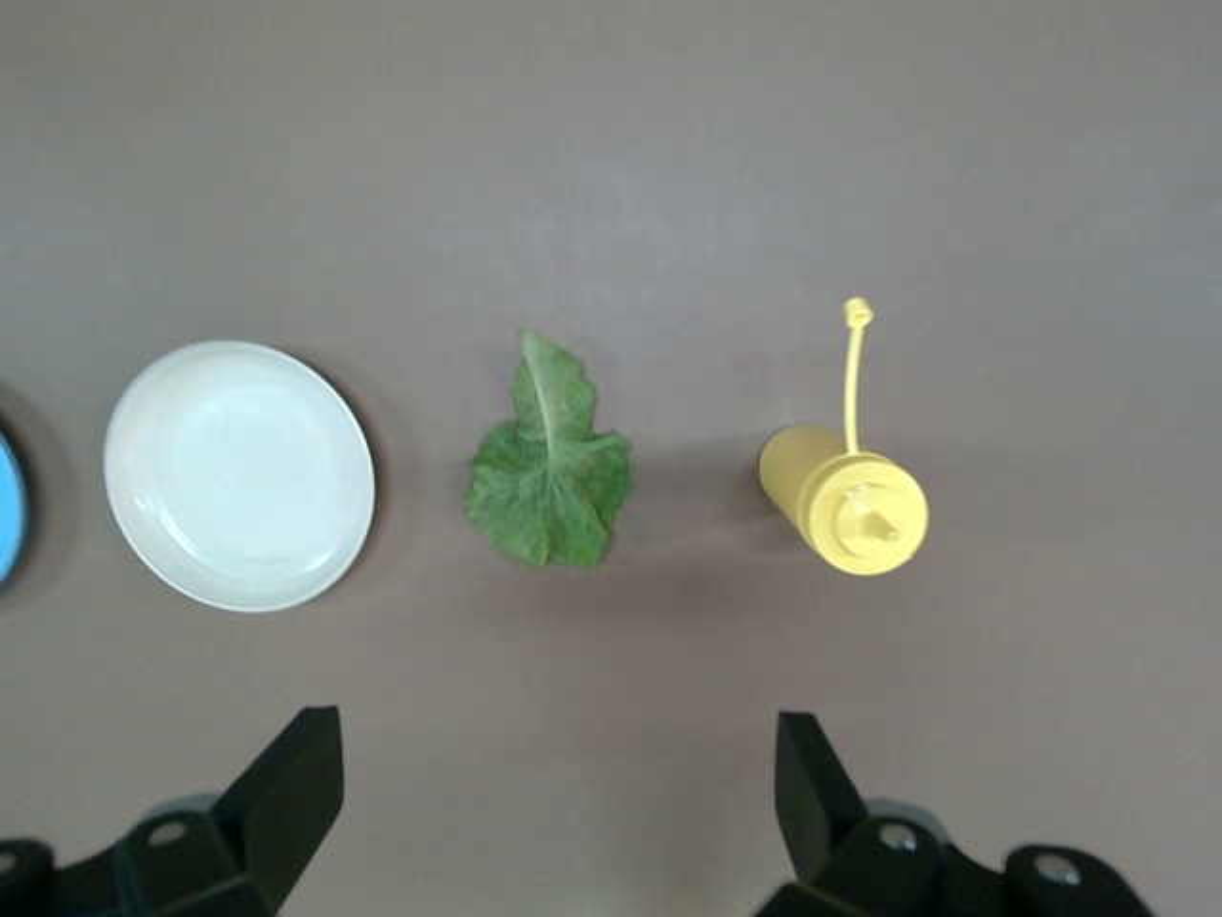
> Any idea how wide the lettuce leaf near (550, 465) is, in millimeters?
approximately 109 millimeters
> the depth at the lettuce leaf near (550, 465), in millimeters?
approximately 528 millimeters
